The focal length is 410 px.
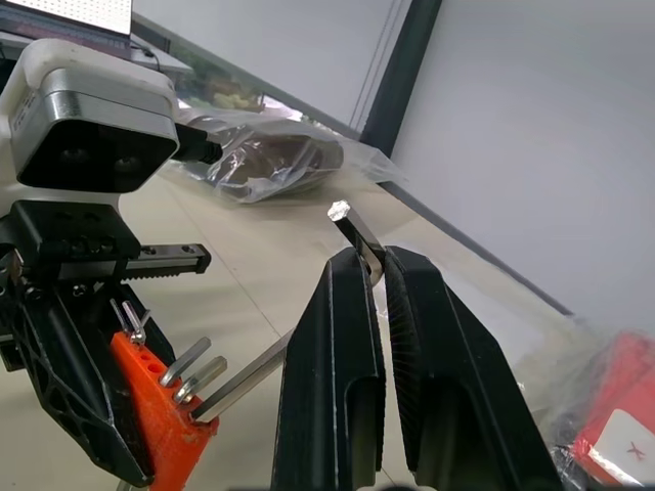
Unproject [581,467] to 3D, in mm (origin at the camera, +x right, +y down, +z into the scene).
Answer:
(157, 136, 242)

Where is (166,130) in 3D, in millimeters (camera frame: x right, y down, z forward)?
(-54, -40, 138)

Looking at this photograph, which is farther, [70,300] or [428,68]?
[428,68]

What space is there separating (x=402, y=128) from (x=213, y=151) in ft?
2.280

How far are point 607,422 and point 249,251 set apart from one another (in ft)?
1.111

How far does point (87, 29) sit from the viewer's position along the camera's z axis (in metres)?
0.863

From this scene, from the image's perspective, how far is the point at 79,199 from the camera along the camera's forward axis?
0.151 m

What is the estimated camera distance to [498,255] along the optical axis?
72.8 cm

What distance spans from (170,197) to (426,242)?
38.3cm

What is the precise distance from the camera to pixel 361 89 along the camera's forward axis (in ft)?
2.710

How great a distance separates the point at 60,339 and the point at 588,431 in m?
0.302

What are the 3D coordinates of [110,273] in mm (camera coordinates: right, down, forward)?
(-79, 10, 148)

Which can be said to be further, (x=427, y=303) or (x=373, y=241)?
(x=373, y=241)

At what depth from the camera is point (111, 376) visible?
115 mm

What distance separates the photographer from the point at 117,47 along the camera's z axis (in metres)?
0.883

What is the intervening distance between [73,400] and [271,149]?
1.369 ft

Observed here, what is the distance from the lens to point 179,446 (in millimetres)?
107

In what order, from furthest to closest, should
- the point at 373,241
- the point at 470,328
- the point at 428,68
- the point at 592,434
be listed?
the point at 428,68 → the point at 592,434 → the point at 373,241 → the point at 470,328

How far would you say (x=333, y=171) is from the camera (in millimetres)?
568

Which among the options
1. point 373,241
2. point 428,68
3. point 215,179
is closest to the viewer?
point 373,241

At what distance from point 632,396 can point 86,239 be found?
1.251ft

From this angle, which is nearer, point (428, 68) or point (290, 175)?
point (290, 175)

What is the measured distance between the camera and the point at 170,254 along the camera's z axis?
0.580 ft
